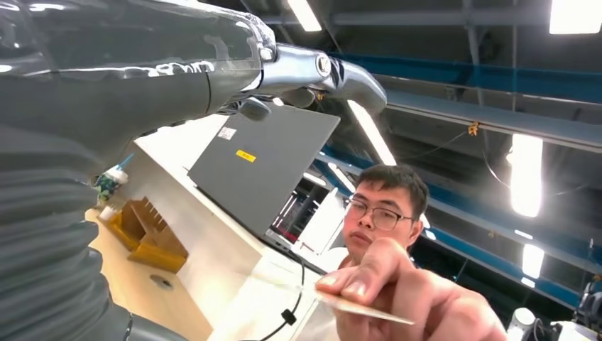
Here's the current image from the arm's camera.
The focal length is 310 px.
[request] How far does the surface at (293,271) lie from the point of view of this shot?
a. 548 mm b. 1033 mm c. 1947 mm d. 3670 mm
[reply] a
